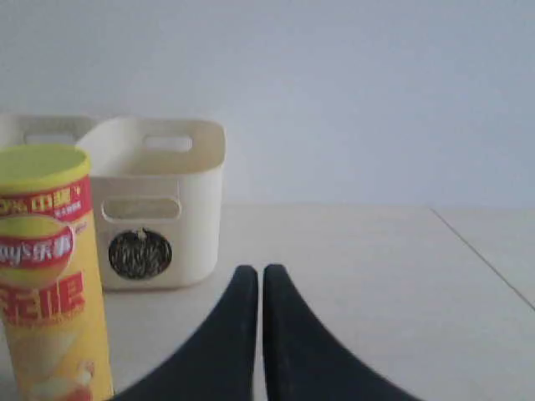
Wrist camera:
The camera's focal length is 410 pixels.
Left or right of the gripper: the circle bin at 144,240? Left
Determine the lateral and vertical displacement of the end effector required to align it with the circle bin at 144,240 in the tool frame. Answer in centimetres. 12.8 centimetres to the left and 14.0 centimetres down
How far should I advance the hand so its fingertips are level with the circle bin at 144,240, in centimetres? 29.6 centimetres
